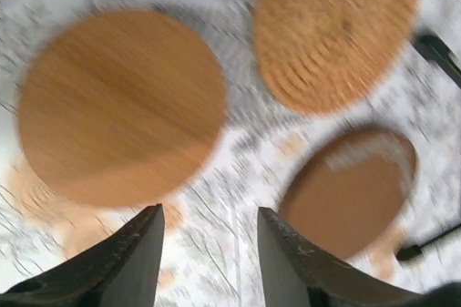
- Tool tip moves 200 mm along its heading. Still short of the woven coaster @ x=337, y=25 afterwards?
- No
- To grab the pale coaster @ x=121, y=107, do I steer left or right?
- Left
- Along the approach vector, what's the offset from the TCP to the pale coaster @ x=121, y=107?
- Approximately 41 mm
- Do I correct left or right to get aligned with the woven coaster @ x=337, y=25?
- Right
